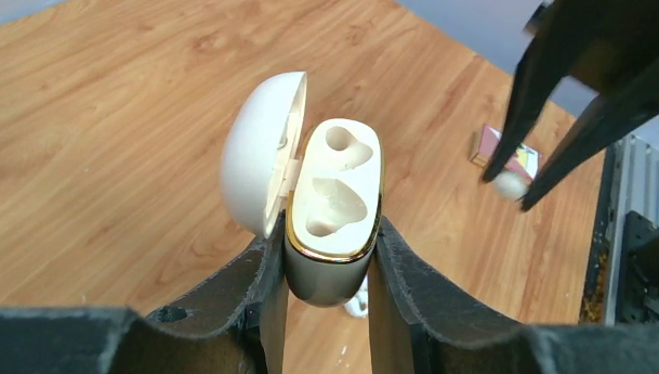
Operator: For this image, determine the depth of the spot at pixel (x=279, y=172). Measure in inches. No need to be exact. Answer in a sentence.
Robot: The camera is separated from the spot at pixel (x=279, y=172) by 5 in.
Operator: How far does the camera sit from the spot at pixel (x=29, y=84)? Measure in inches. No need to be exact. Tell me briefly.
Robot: The depth of the spot at pixel (x=29, y=84) is 19 in.
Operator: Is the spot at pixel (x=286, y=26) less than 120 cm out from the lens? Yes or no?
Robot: Yes.
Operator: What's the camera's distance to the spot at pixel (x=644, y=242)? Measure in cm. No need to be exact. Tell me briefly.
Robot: The spot at pixel (x=644, y=242) sits 63 cm from the camera.
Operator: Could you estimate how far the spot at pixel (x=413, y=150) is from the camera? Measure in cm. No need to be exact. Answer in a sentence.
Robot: From the lens, the spot at pixel (x=413, y=150) is about 60 cm away.
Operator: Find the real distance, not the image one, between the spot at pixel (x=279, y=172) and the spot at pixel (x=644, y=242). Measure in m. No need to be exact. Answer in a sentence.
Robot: A straight line from the spot at pixel (x=279, y=172) to the spot at pixel (x=644, y=242) would be 0.68 m long.
